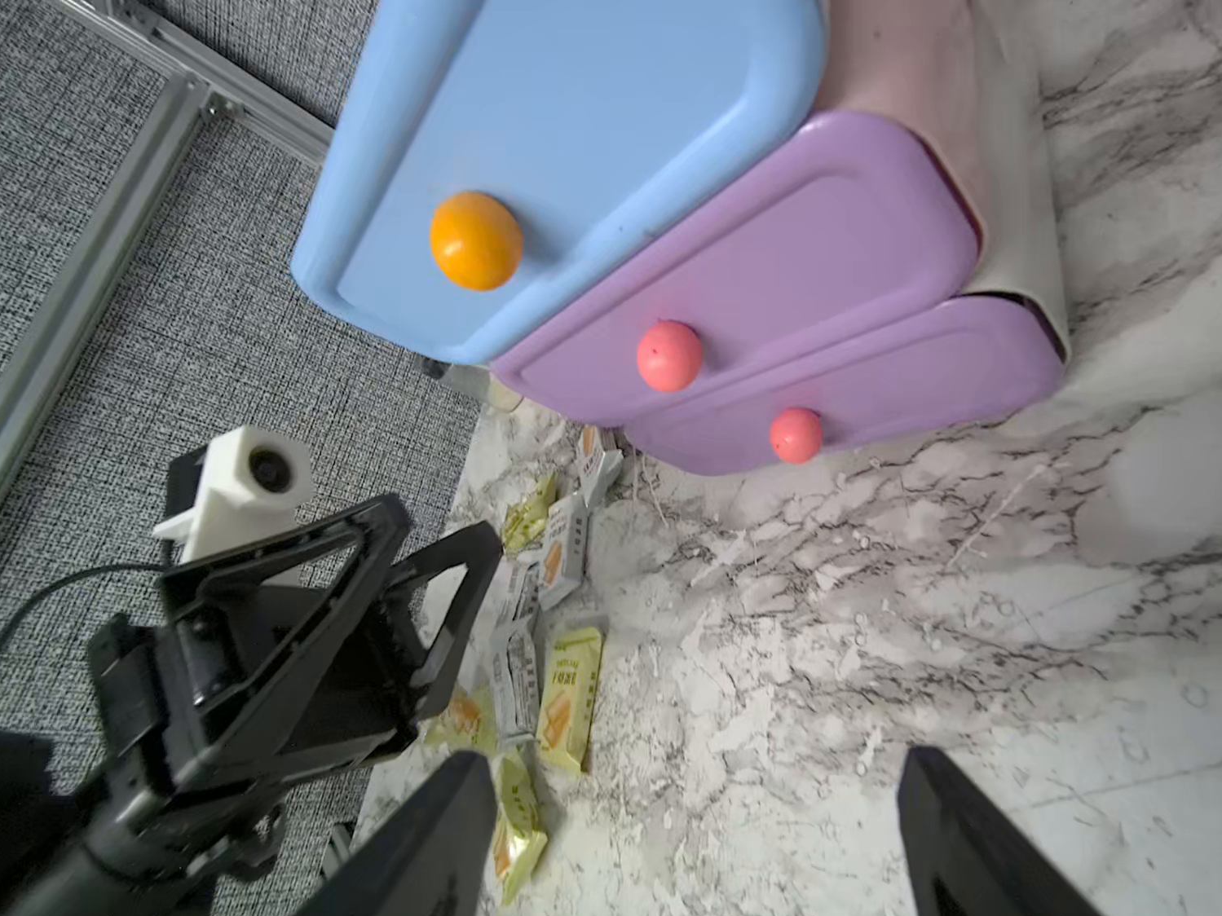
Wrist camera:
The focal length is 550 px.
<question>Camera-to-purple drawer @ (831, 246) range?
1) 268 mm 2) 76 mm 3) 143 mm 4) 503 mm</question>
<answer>3</answer>
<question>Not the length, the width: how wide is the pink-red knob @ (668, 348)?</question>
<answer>21 mm</answer>
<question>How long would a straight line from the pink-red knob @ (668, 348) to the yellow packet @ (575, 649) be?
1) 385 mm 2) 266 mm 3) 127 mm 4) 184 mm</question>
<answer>2</answer>
